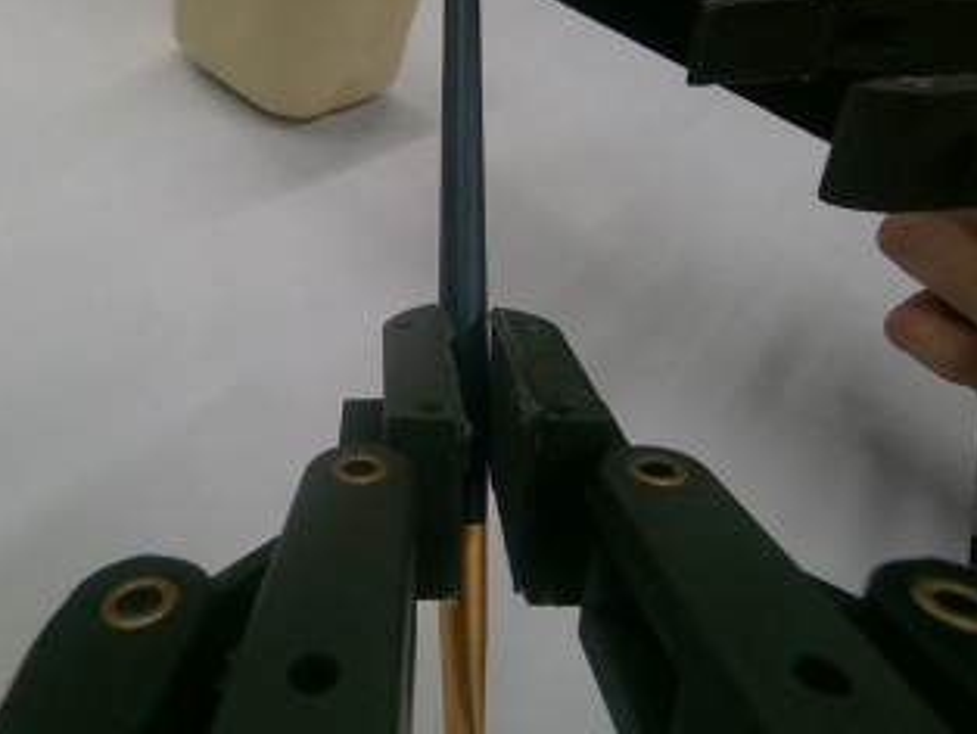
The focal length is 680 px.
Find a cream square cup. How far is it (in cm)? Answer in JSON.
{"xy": [303, 38], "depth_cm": 25.7}
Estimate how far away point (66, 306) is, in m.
0.198
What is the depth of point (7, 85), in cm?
25.9
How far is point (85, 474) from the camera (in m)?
0.166
